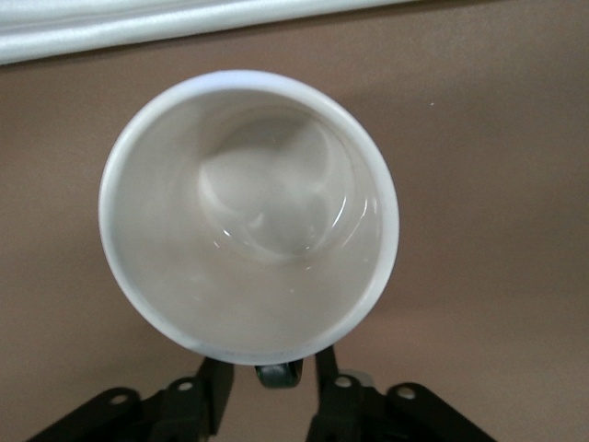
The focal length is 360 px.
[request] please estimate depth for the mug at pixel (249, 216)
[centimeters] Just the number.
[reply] 19
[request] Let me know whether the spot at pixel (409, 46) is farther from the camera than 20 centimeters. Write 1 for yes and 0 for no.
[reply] 0
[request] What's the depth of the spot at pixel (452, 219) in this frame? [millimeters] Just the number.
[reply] 185
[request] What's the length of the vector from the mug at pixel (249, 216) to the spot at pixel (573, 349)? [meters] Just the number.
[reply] 0.19
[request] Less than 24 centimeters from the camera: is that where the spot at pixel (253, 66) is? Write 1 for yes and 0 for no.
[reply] 1
